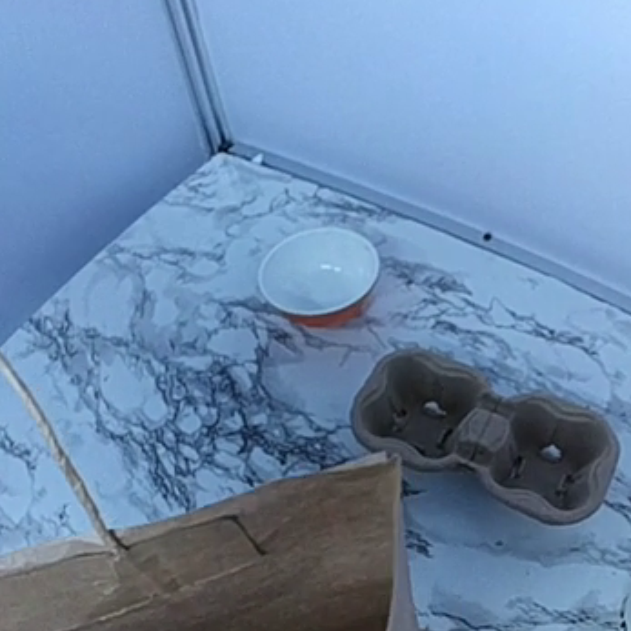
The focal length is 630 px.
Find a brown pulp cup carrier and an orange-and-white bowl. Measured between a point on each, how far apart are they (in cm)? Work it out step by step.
Brown pulp cup carrier: at (540, 453), depth ≈ 51.8 cm
Orange-and-white bowl: at (319, 273), depth ≈ 63.4 cm
Gap across the image ≈ 26.2 cm
Depth gap = 63.4 - 51.8 = 11.6 cm
Distance = √(gap across the image² + depth gap²) = √(26.2² + 11.6²) = 28.7 cm
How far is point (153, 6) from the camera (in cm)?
67.0
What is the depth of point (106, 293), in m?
0.69
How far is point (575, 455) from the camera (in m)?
0.50
